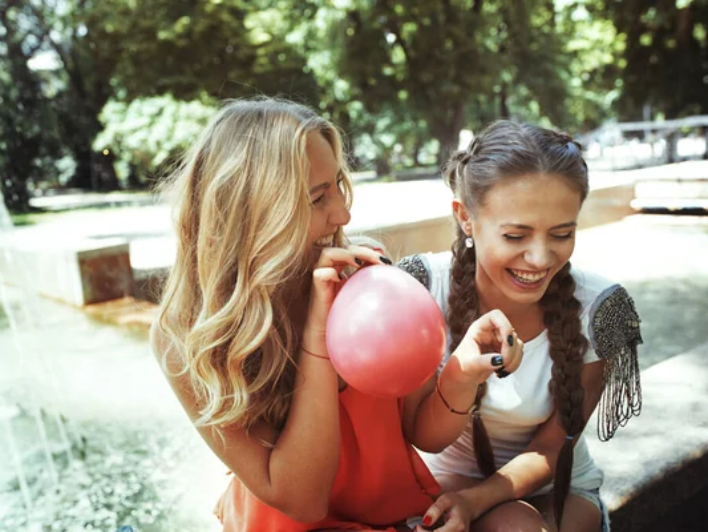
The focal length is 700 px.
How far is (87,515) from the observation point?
3.50 metres

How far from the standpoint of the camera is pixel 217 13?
24371mm

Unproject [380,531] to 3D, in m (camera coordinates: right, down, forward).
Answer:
(0.07, 0.70, 1.87)

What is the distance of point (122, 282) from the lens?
26.2 ft

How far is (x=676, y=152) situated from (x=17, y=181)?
71.2 feet

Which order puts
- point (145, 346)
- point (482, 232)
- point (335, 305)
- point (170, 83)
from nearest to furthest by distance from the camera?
point (335, 305) → point (482, 232) → point (145, 346) → point (170, 83)

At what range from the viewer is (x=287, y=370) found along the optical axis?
1.97 m

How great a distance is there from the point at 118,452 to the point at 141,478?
1.48 ft

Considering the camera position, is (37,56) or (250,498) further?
(37,56)

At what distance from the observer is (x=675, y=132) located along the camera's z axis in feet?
66.9

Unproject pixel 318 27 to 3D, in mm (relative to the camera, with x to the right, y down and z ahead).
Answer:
(-1261, -8370, 24666)

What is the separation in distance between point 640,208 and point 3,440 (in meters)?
10.4

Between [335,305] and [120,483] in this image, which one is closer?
[335,305]

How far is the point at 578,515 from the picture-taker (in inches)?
85.2

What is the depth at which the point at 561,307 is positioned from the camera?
2190mm

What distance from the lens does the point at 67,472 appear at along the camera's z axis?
13.2 ft

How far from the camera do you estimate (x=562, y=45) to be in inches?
1182

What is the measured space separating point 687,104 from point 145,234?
20.7 metres

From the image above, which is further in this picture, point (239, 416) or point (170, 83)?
point (170, 83)

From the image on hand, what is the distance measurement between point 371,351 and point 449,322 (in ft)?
2.36

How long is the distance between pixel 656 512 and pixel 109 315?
20.0ft

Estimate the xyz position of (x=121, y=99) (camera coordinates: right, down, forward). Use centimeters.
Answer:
(-880, -631, 2642)

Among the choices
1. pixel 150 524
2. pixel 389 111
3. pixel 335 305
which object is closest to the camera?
pixel 335 305
